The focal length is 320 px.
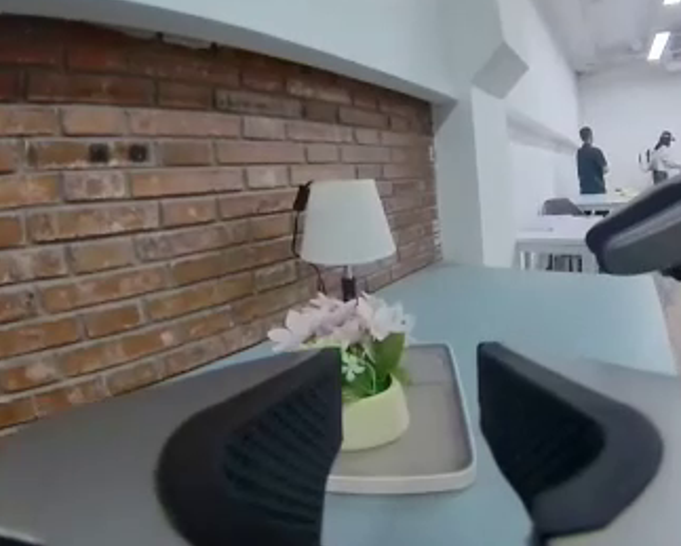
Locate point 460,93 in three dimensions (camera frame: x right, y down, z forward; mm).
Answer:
(446, -664, 1003)

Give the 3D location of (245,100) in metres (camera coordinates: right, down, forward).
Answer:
(-0.222, -0.370, 0.629)

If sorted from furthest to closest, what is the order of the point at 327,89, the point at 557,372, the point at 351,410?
the point at 327,89, the point at 351,410, the point at 557,372

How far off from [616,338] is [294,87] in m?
0.92

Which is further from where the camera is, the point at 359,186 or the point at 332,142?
the point at 332,142

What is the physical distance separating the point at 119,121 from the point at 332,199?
1.401ft

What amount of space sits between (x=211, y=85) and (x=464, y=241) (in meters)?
1.01

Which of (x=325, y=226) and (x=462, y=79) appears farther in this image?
(x=462, y=79)

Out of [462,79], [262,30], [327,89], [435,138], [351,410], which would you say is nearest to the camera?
[351,410]

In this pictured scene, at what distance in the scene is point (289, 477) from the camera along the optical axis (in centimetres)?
8.4

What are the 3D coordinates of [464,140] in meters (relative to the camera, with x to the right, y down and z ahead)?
(0.468, -0.493, 1.062)

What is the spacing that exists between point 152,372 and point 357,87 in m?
0.89

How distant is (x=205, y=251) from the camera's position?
64.0 centimetres

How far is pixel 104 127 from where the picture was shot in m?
0.46

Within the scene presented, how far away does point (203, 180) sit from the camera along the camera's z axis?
0.61 meters

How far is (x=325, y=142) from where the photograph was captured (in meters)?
0.80

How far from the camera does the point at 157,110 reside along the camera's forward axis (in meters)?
0.51

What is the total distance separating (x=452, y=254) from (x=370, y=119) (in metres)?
0.63

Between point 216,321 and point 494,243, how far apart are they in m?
1.05

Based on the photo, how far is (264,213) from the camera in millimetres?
720

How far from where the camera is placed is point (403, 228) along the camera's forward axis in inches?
42.64

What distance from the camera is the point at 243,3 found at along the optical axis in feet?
1.45

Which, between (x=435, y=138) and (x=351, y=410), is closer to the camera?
(x=351, y=410)
